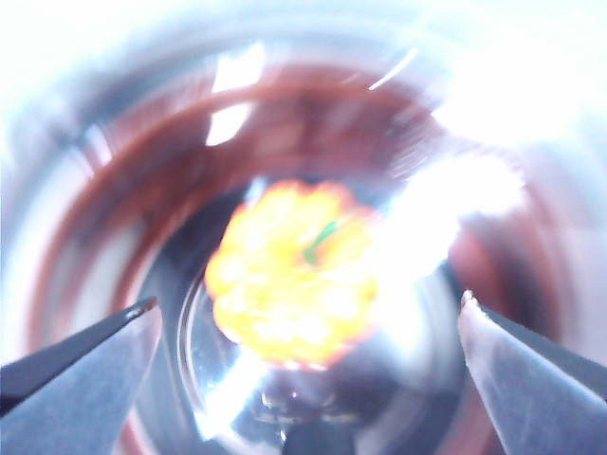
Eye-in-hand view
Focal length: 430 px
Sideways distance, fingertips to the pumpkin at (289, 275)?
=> 0.8 centimetres to the left
